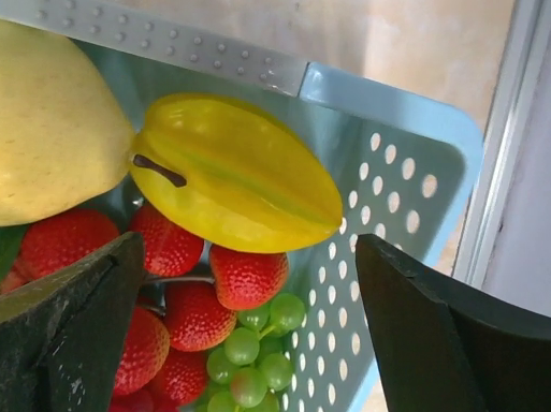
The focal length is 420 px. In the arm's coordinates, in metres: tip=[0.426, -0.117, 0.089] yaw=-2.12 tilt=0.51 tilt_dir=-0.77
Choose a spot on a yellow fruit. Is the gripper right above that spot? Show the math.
Yellow fruit: at (226, 172)
Spot straight below the gripper: (245, 210)
Offset right in the picture ≈ -0.007 m
Offset up in the picture ≈ 0.016 m
Picture right, in the arm's axes = (cos(yaw), sin(yaw)) = (cos(-2.12), sin(-2.12)) = (-0.522, -0.853)
Picture up, in the arm's axes = (-sin(yaw), cos(yaw)) = (0.853, -0.522)
Move = offset right × picture right + offset up × picture up = -0.007 × (-0.522, -0.853) + 0.016 × (0.853, -0.522) = (0.017, -0.002) m
Goal = tip + move = (0.426, -0.117) + (0.017, -0.002) = (0.443, -0.119) m
Length of the move = √(0.017² + (-0.002)²) = 0.017 m
Lined up (within 0.02 m)? 0.017 < 0.02, so yes
